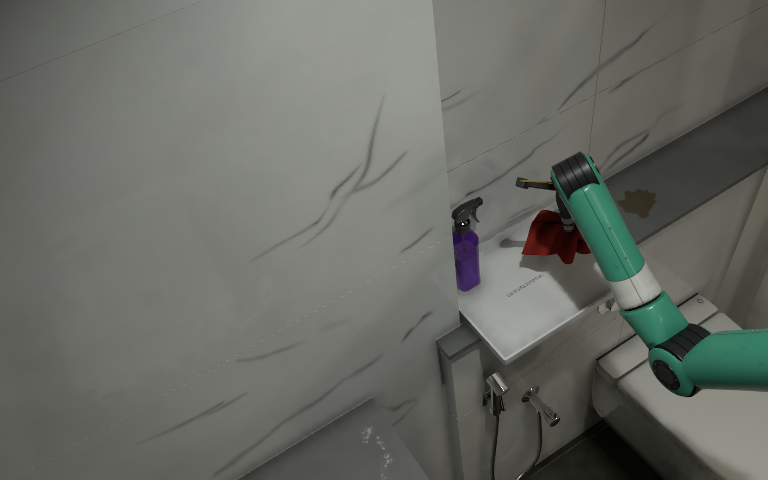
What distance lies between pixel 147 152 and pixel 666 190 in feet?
4.275

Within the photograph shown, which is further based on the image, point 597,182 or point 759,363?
point 597,182

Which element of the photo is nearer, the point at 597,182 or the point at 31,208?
the point at 31,208

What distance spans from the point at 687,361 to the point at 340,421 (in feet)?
2.326

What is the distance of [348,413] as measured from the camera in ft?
4.889

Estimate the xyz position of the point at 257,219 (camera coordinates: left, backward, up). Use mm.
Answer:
(188, -1031, 30)

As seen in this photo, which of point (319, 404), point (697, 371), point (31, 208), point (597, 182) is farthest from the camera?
point (319, 404)

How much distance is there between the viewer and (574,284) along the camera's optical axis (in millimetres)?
1553

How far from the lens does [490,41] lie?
1271mm

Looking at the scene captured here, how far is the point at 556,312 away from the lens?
1509 millimetres

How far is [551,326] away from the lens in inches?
58.53

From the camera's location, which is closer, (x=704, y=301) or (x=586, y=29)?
(x=586, y=29)

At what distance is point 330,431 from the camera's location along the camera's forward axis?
1.467 m

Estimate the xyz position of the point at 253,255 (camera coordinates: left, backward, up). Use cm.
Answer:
(20.1, -107.0, -2.4)

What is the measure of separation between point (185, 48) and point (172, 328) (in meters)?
0.454

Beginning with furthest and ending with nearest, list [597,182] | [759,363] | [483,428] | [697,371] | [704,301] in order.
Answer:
[704,301], [483,428], [597,182], [697,371], [759,363]

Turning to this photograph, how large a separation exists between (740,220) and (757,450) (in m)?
0.604

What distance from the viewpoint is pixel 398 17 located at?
0.947 m

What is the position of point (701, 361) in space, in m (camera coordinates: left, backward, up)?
(-0.501, -1.095, -0.192)

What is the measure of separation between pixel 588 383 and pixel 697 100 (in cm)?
84.1

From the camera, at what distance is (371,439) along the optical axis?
1.443m

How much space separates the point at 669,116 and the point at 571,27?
53.4 centimetres

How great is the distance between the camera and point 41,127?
780 millimetres
